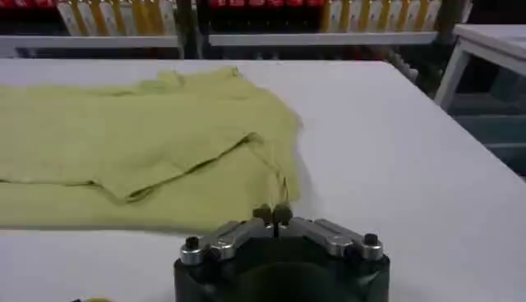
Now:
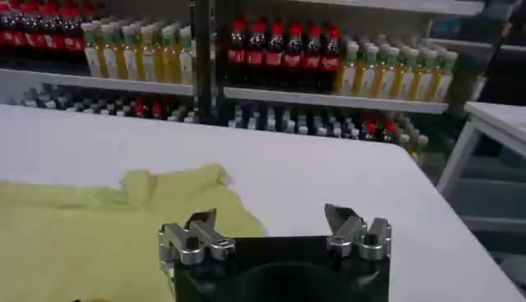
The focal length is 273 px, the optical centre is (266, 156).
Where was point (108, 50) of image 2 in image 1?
[83, 4]
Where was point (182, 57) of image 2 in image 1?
[161, 5]
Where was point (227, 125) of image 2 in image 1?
hidden
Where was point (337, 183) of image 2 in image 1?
[326, 94]
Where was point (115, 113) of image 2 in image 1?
hidden
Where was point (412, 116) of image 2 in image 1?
[402, 52]
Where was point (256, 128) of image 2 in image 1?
hidden
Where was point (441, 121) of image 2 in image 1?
[432, 52]
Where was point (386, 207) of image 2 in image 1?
[374, 108]
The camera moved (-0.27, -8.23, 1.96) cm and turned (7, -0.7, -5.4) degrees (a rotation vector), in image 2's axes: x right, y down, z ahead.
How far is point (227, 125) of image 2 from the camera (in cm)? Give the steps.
Match in image 1: hidden, so can't triangulate
Depth ≈ 114.2 cm
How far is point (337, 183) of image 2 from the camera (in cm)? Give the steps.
Match in image 1: (326, 94)
Lens distortion: small
Without the rotation = (326, 94) rotated by (-7, 0.7, 5.4) degrees = (332, 134)
Parallax in y = 134 - 183 = -49 px
Pixels from centre = 134 - 156 = -22 px
Depth = (focal length * move down - pixels from centre * move ahead) / parallax = (273 * (-8.23) - (-22) * 1.96) / (-49) = (-2246.79 - (-43.12)) / (-49) = -2203.67 / (-49) = 45.0 cm
